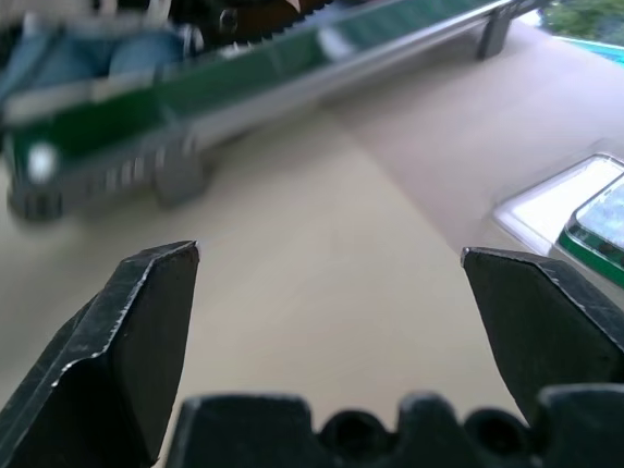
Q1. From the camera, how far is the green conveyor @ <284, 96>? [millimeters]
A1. 377 millimeters.

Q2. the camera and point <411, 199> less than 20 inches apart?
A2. Yes.

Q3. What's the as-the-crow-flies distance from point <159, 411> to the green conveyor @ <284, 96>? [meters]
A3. 0.341 meters.

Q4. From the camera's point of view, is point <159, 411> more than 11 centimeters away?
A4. No.

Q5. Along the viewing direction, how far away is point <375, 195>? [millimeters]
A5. 389 millimeters.

